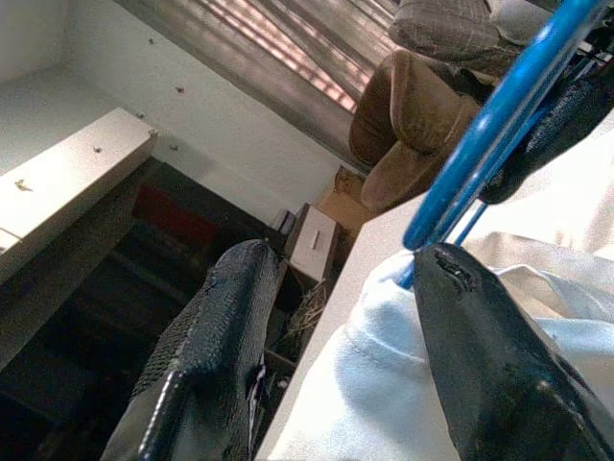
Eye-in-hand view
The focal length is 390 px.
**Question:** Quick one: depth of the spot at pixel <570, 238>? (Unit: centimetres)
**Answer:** 31.9 centimetres.

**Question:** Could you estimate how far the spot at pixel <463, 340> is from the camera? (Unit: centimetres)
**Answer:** Close to 6.9 centimetres.

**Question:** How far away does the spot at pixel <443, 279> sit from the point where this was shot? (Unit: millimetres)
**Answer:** About 79 millimetres.

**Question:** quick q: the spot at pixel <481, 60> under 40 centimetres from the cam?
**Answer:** no

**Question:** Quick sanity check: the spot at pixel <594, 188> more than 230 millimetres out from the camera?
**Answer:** yes

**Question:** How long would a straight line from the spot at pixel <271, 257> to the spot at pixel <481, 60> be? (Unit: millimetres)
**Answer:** About 921 millimetres apart.

